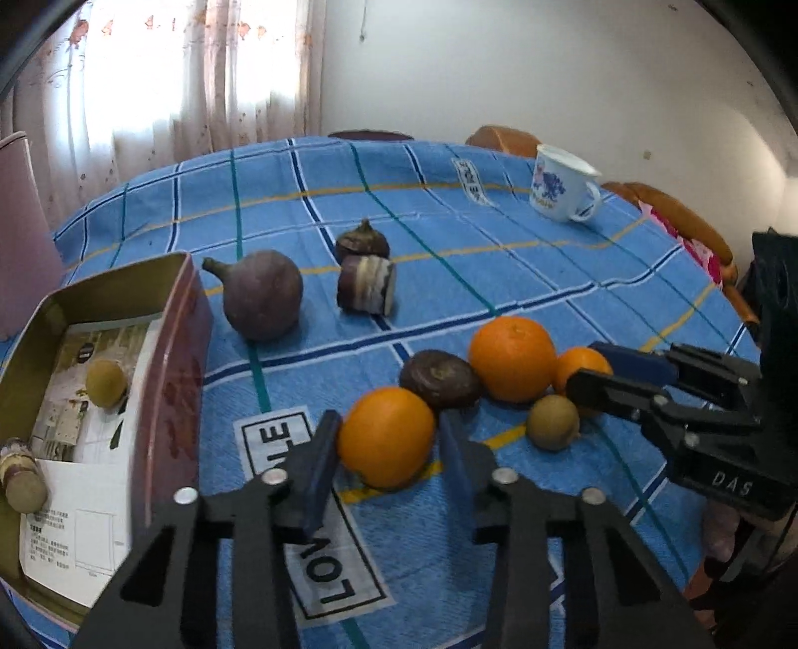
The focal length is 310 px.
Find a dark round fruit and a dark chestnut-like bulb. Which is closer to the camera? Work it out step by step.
Dark round fruit: pixel (440, 378), depth: about 13.1 cm
Dark chestnut-like bulb: pixel (363, 242), depth: about 21.9 cm
Compare the depths: 13.1 < 21.9
Closer: dark round fruit
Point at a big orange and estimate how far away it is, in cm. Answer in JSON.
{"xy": [512, 358], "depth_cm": 13.3}
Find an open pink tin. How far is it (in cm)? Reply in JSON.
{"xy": [170, 360], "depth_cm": 10.6}
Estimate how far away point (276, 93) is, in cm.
133.9
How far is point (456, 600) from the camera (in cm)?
8.2
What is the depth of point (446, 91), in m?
1.727
